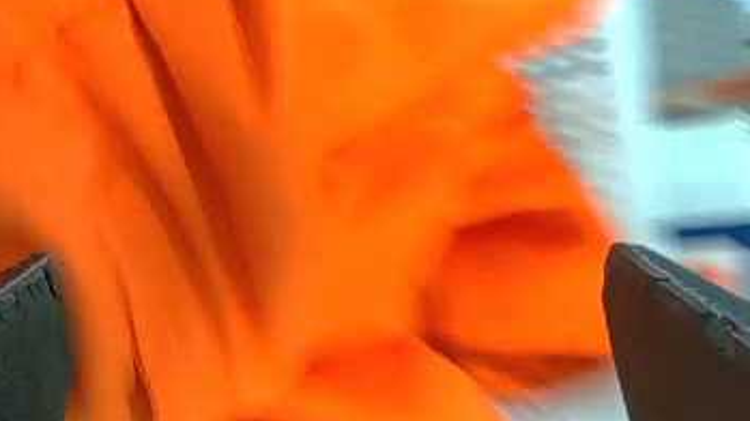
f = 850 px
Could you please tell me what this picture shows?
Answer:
It shows a close-up of bright orange, folded material that looks like fabric, with dark gripper fingers at the left and right edges.
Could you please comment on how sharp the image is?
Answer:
The image is quite blurry, especially in the orange material and the background.
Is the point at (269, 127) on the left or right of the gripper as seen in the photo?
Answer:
left
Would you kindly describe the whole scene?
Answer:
Bright orange material with deep folds, probably cloth, fills most of the view. A dark gripper finger is visible at each side, near the bottom. Behind the material on the right, there is a blurry background with white, grey and pale blue areas and a dark blue streak.
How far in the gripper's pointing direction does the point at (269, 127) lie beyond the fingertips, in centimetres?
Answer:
3.2 cm
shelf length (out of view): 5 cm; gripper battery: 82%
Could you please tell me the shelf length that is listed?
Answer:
The listed shelf length is 5 cm.
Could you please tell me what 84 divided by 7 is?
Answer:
It is 12.
